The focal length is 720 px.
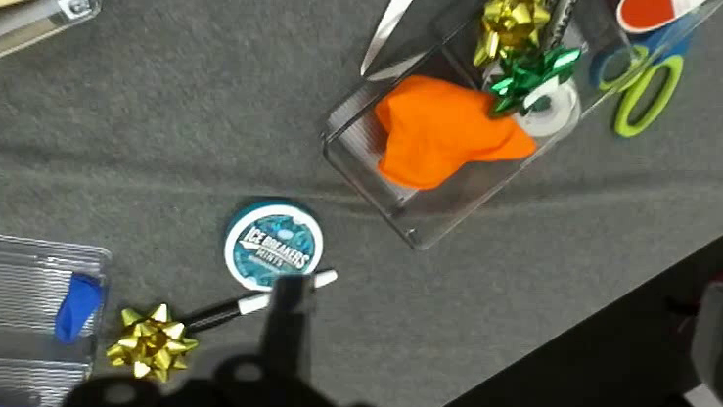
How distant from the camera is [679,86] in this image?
2.034 ft

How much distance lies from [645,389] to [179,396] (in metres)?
2.074

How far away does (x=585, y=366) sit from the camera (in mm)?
1841

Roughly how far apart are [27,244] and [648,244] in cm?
55.5

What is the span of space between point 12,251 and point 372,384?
0.339 metres

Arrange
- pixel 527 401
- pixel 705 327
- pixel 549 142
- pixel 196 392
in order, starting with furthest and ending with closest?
1. pixel 527 401
2. pixel 549 142
3. pixel 705 327
4. pixel 196 392

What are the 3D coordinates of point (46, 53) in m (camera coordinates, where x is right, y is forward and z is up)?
(-0.204, 0.475, 0.097)

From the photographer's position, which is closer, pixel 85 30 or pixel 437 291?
pixel 85 30

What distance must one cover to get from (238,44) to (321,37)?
59mm

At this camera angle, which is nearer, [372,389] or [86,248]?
[86,248]

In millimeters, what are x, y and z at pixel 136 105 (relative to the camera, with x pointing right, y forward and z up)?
(-156, 505, 68)

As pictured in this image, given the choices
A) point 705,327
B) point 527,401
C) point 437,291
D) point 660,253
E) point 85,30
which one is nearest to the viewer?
point 705,327

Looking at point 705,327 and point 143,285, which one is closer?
point 705,327

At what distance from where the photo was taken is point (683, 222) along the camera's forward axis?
70.1 cm

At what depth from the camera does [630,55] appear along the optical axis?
1.740 feet

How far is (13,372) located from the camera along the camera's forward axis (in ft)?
1.779

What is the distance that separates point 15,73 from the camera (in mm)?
475

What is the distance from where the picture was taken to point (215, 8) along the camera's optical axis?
19.27 inches

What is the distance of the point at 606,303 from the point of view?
0.726m

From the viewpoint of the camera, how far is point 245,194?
558mm

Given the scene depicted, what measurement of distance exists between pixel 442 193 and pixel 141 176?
0.237m

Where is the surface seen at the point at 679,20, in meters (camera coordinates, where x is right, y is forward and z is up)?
(0.237, 0.534, 0.137)

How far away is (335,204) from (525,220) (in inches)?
7.15
